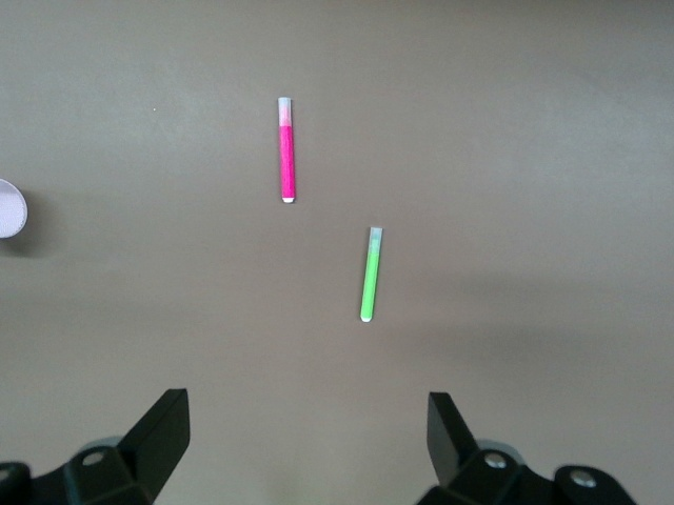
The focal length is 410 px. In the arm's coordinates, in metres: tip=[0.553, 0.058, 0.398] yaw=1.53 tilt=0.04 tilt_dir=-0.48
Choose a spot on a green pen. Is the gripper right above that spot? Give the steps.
Green pen: pixel (370, 274)
Where the gripper would land: (334, 251)
Error right in the image ≈ 0.048 m
Error up in the image ≈ -0.031 m
Image right, in the arm's axes = (cos(yaw), sin(yaw)) = (cos(1.53), sin(1.53)) = (0.041, 0.999)
Image up, in the arm's axes = (-sin(yaw), cos(yaw)) = (-0.999, 0.041)
Move = error right * image right + error up * image up = 0.048 * (0.041, 0.999) + (-0.031) * (-0.999, 0.041) = (0.033, 0.047) m
Target = tip + move = (0.553, 0.058) + (0.033, 0.047) = (0.586, 0.105) m
Length of the move = sqrt(0.033^2 + 0.047^2) = 0.057 m
Lined up (within 0.02 m)? 0.057 >= 0.02, so no
